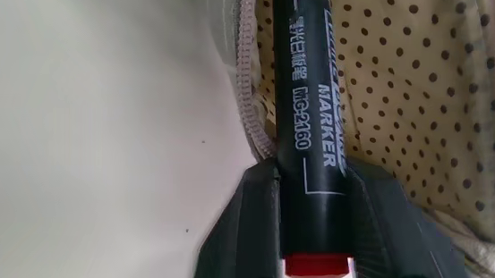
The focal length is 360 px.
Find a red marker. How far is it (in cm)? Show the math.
Position in the image: (307, 106)
Edges: (276, 110), (339, 108)
Size in the image = √((339 − 276)² + (110 − 108)²) = 63 px
True size ≈ 1.7 cm
Distance = focal length × true size ÷ size in the image = 360 × 1.7 ÷ 63 = 9.7 cm
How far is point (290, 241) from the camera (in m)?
0.084
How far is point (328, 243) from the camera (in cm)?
8.2
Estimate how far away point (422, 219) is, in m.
0.067
